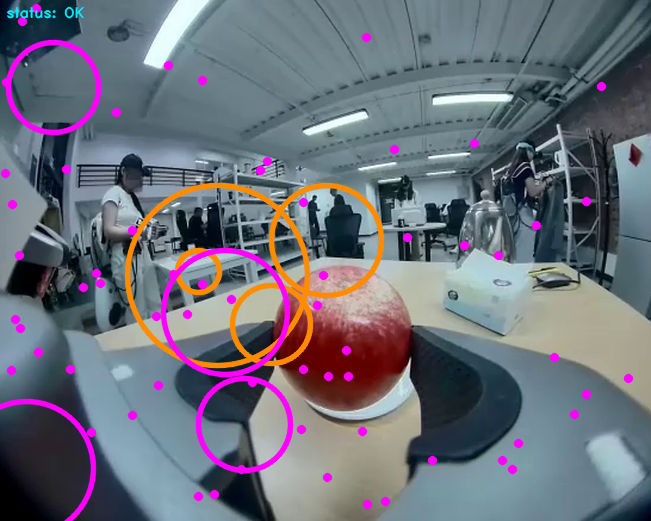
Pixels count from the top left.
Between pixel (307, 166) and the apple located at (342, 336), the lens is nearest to the apple located at (342, 336).
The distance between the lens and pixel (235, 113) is 2.3 m.
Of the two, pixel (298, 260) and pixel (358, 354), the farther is pixel (298, 260).
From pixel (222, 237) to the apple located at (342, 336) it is 3.6 m.
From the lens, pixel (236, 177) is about 2.6 m away.
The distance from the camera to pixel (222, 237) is 3.1 m.
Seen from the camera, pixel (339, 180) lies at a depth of 5.0 m.
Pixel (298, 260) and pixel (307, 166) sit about 2.7 m from each other.
